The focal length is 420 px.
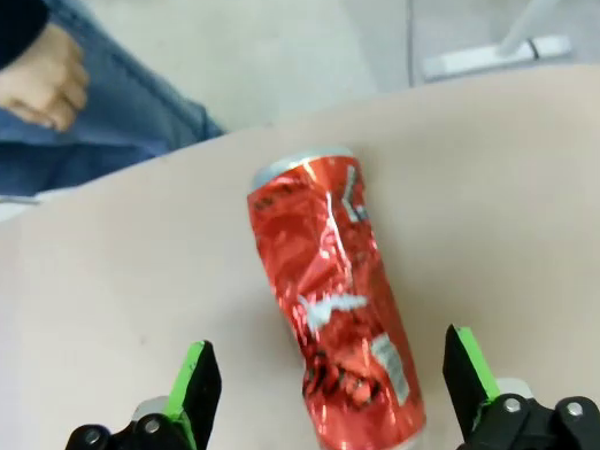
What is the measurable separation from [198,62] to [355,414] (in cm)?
117.3

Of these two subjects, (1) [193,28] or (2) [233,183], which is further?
(1) [193,28]

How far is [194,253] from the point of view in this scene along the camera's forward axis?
0.215 metres

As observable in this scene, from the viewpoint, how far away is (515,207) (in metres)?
0.192

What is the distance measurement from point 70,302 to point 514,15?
1273mm

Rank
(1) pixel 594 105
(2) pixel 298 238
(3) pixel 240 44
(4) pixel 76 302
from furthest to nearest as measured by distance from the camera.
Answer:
1. (3) pixel 240 44
2. (4) pixel 76 302
3. (1) pixel 594 105
4. (2) pixel 298 238

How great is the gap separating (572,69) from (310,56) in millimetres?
985

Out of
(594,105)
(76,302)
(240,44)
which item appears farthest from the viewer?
(240,44)

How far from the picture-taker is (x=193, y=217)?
8.51 inches

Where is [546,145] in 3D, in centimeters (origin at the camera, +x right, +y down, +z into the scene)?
(12.8, -4.3, 19.0)

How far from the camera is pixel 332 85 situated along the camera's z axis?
107.8 cm

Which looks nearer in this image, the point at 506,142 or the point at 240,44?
the point at 506,142

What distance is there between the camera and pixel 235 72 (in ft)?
3.676

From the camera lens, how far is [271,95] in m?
1.103

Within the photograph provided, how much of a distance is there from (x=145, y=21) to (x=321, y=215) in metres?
1.308

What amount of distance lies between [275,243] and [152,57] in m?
1.208

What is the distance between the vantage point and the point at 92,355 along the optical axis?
0.225 m

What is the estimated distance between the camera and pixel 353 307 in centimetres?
15.7

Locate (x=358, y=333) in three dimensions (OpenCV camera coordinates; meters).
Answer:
(0.022, 0.042, 0.157)

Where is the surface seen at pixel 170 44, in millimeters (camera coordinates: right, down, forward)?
(-395, -553, 1154)

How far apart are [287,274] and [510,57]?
113.7 centimetres

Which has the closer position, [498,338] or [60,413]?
[498,338]

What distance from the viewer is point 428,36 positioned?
1044 mm
